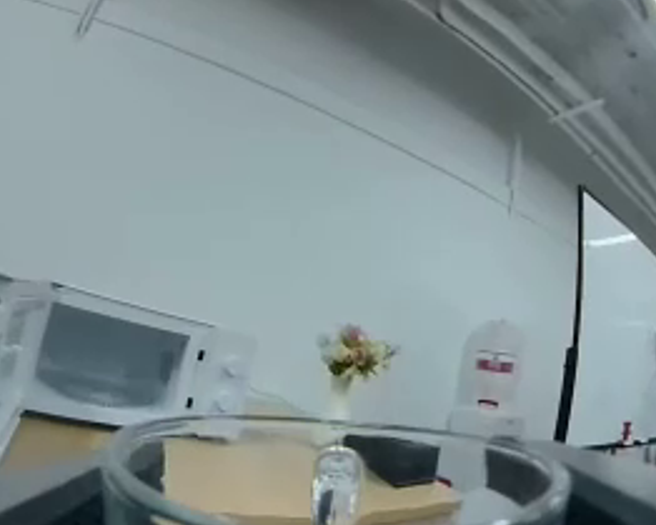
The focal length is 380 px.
Prompt: What's the distance from my viewpoint to the surface at 191,51?
Response: 161 cm, roughly.

Prompt: The surface at 98,48 is how far from the surface at 61,218?
Response: 80 cm

Prompt: Depth reading at the surface at 98,48?
Response: The camera is 141 cm from the surface at 98,48.

Prompt: What's the camera depth reading for the surface at 226,98?
Response: Around 166 cm.

Prompt: From where this photo was taken, how far away is the surface at 557,346?
Response: 254 cm.

Prompt: Could you work out the distance between the surface at 474,88 and the surface at 224,168?
Response: Estimated: 194 cm.

